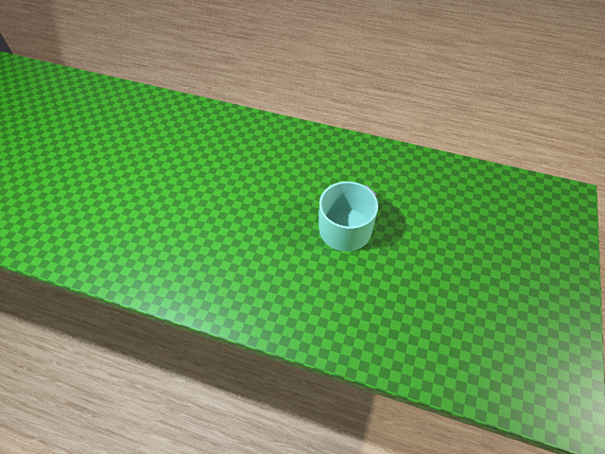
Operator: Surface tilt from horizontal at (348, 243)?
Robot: 88 degrees
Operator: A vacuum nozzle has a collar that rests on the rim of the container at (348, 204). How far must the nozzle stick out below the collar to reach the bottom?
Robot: 3.6 inches
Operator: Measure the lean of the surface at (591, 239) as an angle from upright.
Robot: 90 degrees
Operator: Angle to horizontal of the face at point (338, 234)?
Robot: 89 degrees
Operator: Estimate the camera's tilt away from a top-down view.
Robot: 34 degrees
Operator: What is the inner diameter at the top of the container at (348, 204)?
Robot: 4.5 inches
